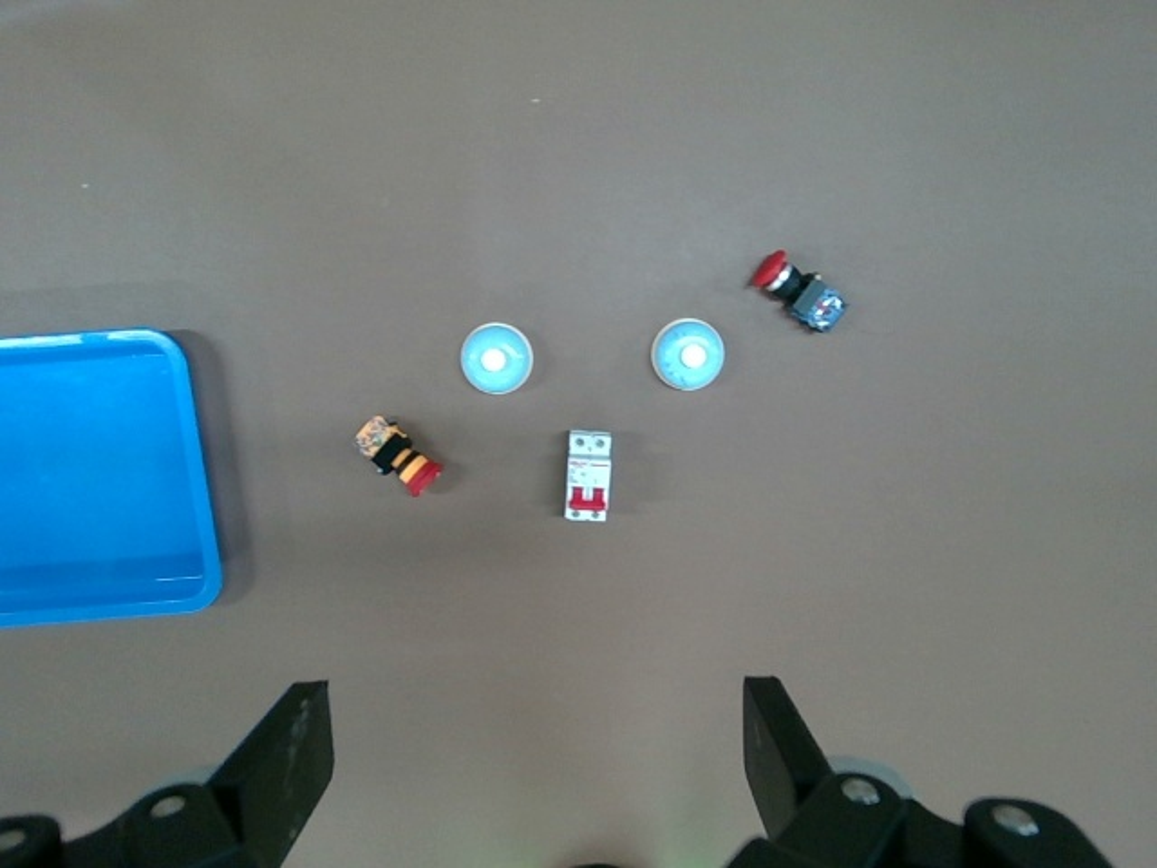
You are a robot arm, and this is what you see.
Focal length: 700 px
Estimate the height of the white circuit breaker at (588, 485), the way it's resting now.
6.6 cm.

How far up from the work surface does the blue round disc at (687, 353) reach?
4.2 cm.

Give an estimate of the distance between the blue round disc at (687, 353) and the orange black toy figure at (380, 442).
28.0 cm.

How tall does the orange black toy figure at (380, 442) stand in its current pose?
3.5 cm.

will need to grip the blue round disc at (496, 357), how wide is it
6.1 cm.

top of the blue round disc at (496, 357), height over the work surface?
4.1 cm.

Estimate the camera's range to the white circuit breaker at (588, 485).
59.1 cm.

